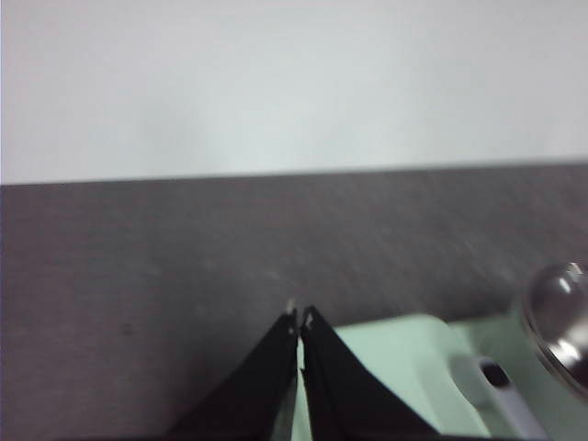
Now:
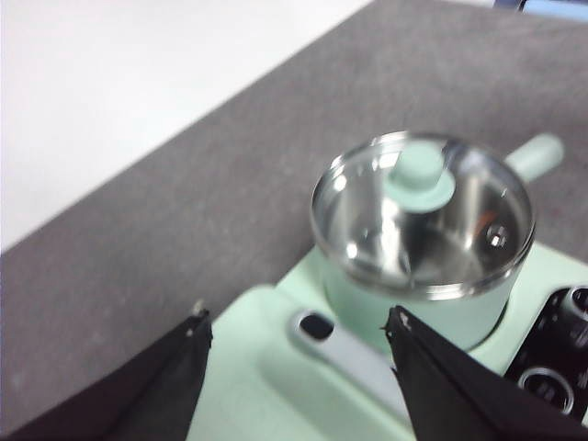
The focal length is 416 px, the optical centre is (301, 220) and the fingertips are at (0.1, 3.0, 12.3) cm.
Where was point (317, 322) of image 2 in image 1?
[497, 372]
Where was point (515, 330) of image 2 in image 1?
out of view
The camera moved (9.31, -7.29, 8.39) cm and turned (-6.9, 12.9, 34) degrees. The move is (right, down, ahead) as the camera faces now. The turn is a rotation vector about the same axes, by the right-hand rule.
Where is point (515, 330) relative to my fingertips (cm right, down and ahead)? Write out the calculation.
Same point in image 1: out of view, so can't triangulate
Depth by eye ≈ 32.5 cm
Right of the camera ≈ 16.6 cm
Down from the camera ≈ 8.5 cm
From the fingertips = (right, down, depth) − fingertips = (16.6, 8.5, 32.5) − (0.1, 3.0, 12.3) = (16.5, 5.5, 20.2) cm
Between the fingers? no
